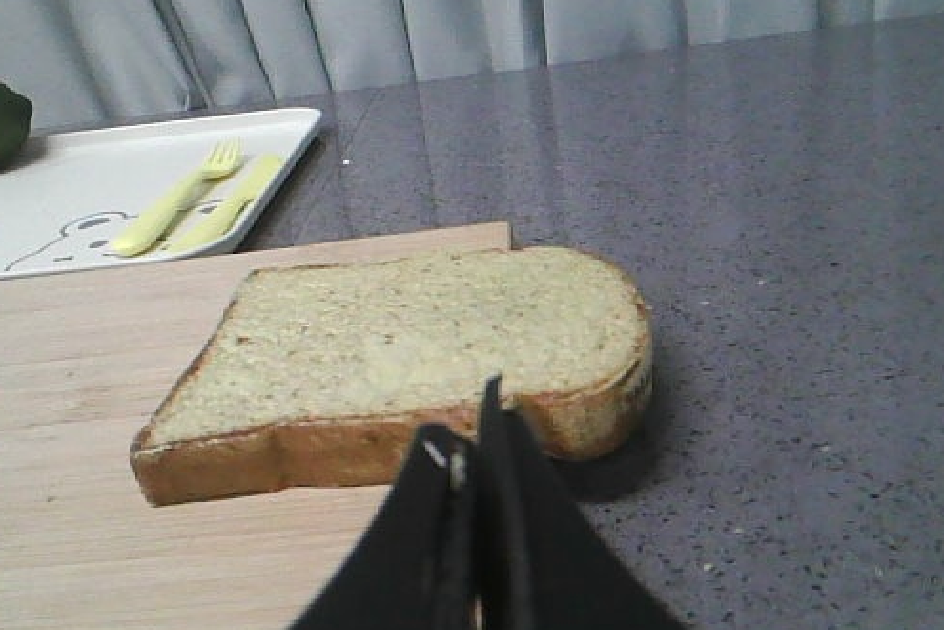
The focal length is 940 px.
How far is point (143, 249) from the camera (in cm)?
47.5
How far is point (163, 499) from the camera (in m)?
0.255
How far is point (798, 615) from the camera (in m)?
0.212
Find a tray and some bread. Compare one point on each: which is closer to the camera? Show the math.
Tray: at (35, 218), depth ≈ 55.3 cm
Bread: at (323, 367), depth ≈ 28.0 cm
Comparison: 28.0 < 55.3
Closer: bread
